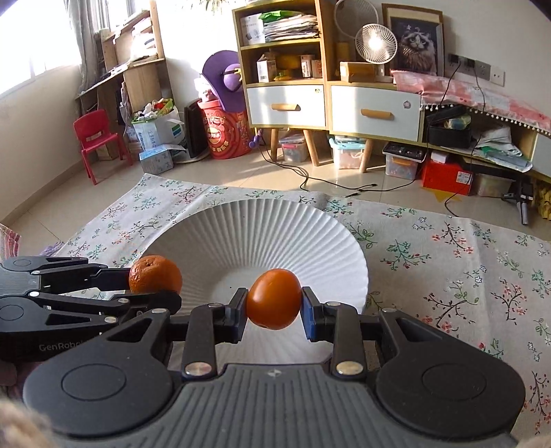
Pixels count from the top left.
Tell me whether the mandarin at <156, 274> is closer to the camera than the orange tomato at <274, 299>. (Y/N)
N
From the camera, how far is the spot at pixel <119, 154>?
170.7 cm
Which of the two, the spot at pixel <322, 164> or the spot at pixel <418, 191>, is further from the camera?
the spot at pixel <322, 164>
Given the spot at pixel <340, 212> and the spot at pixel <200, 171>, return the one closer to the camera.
the spot at pixel <340, 212>
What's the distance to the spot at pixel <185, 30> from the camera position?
115.6 cm
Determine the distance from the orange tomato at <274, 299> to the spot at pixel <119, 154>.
211.2 cm
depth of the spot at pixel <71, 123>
162.5 cm
